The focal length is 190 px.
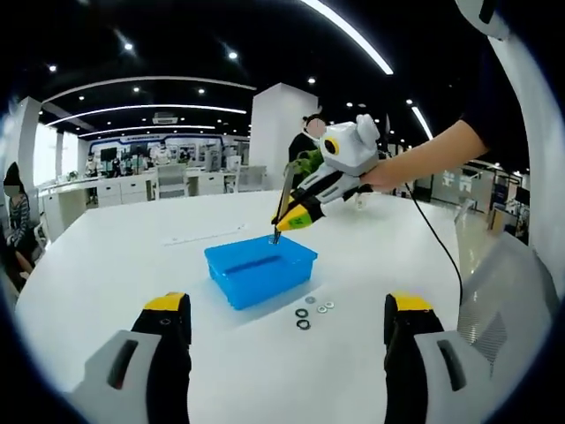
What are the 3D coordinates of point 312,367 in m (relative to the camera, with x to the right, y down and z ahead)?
(0.028, 0.168, 0.150)

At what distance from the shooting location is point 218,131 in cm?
532.6

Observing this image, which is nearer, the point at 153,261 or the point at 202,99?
the point at 153,261

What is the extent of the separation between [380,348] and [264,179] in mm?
2801

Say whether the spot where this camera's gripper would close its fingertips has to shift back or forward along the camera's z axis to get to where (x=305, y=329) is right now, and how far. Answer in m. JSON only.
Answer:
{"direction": "forward", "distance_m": 0.094}

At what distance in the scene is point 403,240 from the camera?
1.703ft

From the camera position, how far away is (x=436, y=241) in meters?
0.51

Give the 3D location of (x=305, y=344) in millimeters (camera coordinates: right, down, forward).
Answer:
(22, 160, 183)

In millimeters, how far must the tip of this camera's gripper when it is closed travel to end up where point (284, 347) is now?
119

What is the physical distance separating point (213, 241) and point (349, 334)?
37.8 cm

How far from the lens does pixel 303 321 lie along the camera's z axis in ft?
0.73

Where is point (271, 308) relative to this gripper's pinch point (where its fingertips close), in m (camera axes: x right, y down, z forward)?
(-0.025, 0.082, 0.130)

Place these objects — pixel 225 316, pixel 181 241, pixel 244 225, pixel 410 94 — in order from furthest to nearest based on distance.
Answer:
1. pixel 410 94
2. pixel 244 225
3. pixel 181 241
4. pixel 225 316

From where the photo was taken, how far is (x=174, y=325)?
6.2cm

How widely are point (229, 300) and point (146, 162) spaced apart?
17.893ft

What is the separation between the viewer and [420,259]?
39.2cm

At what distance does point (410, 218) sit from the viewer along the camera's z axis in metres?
0.81

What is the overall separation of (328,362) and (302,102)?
395.8 cm

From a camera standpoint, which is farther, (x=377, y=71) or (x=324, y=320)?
(x=377, y=71)

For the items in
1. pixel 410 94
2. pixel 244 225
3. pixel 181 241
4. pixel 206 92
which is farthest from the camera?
pixel 206 92

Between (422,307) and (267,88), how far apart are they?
440.7 cm

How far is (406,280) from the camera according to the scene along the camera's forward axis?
0.31 meters

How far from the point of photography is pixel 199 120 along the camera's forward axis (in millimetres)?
4869

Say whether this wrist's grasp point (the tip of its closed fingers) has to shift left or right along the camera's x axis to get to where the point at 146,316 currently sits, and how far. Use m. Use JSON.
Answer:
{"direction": "left", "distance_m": 0.068}

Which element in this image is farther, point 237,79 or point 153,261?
point 237,79

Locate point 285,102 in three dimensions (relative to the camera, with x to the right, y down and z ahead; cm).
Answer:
(-1.5, -206.1, 308.9)

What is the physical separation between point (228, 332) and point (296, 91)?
3.93 m
